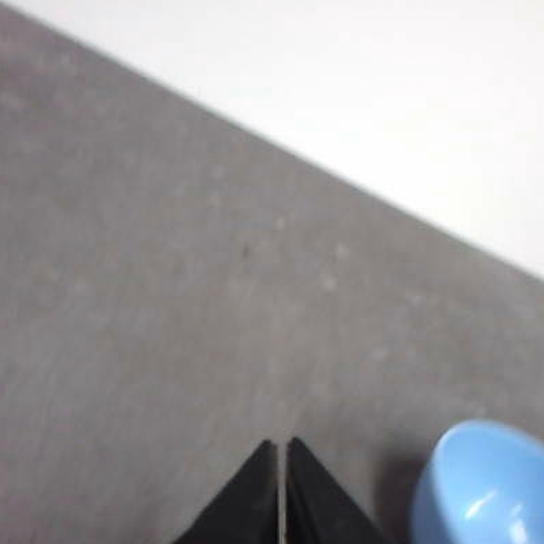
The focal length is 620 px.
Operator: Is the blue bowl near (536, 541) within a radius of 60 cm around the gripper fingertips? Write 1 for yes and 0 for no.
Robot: 1
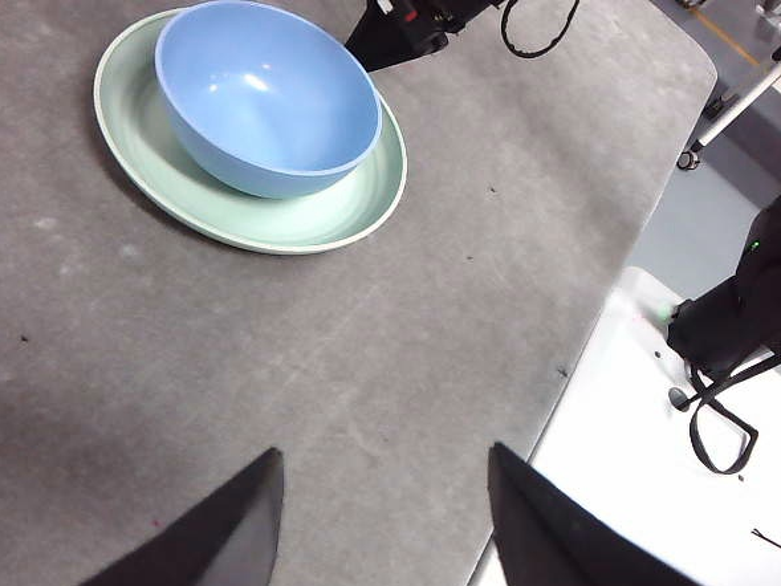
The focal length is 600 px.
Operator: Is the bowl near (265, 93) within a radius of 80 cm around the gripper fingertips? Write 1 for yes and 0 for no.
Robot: 1
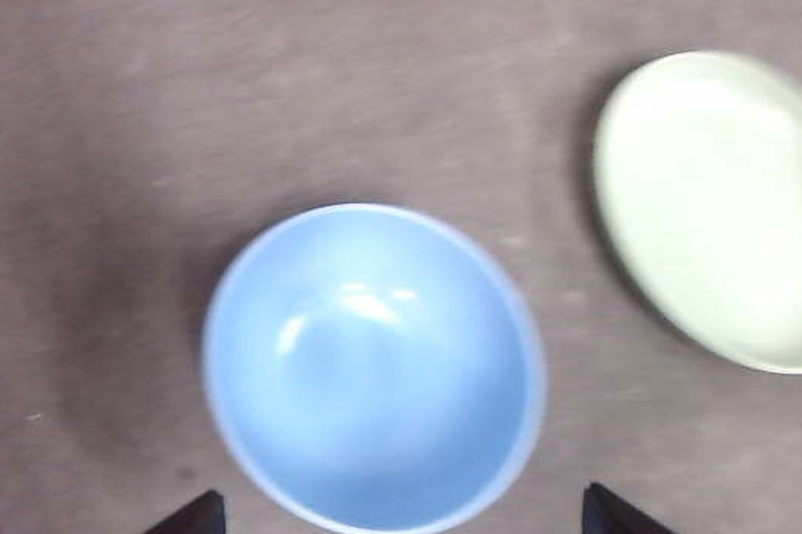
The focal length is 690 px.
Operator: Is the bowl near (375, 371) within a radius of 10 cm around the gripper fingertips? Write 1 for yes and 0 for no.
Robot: 0
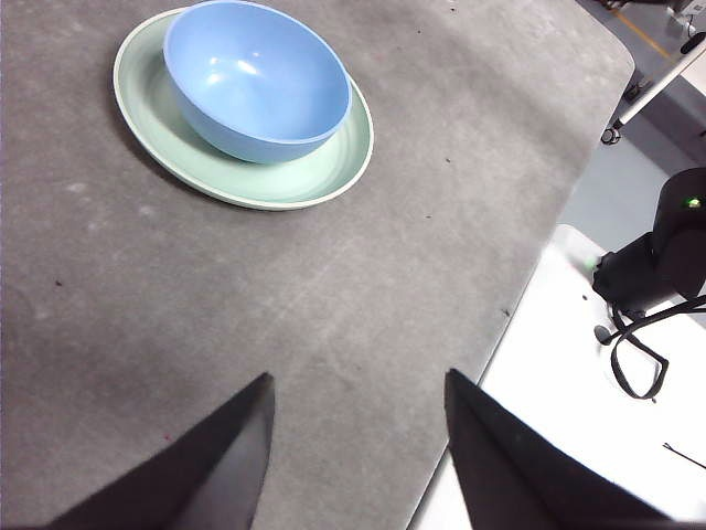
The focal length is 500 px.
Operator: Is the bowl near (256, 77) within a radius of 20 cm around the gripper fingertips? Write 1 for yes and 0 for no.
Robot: 0
